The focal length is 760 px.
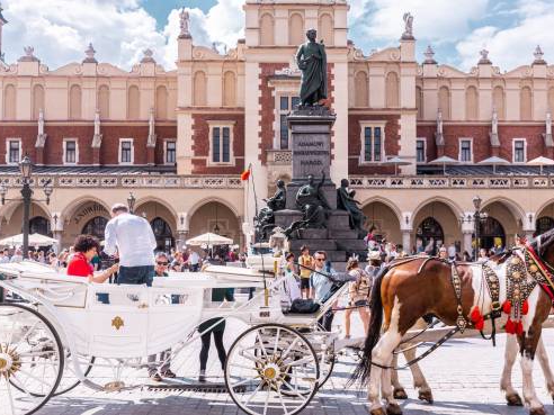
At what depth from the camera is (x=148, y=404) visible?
7.67 meters

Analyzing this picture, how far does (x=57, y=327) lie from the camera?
279 inches

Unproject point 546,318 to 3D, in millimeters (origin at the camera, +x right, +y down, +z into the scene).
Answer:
(2707, 1119, 7544)

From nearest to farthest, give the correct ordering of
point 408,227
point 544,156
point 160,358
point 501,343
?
point 160,358 < point 501,343 < point 408,227 < point 544,156

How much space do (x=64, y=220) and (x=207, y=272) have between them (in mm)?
33754

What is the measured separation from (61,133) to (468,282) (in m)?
43.0

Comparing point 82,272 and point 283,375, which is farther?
point 82,272

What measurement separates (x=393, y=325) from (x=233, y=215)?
3514cm

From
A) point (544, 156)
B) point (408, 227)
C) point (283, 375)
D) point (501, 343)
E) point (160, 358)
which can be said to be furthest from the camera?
point (544, 156)

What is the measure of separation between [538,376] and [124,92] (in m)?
41.1

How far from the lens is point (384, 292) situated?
743cm

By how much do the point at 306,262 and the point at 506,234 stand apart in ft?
103

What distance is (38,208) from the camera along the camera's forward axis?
139 feet

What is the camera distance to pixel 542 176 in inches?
1575

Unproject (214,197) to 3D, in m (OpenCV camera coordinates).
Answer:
(-3.26, -0.53, 39.84)

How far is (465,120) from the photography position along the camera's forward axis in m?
47.2

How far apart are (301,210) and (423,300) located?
40.1 ft

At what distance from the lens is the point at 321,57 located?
2004cm

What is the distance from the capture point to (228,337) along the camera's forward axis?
1234cm

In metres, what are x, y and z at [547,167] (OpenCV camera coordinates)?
(16.75, -2.51, 46.50)

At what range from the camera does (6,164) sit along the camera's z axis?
47.2 m

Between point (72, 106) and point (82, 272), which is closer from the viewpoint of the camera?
point (82, 272)
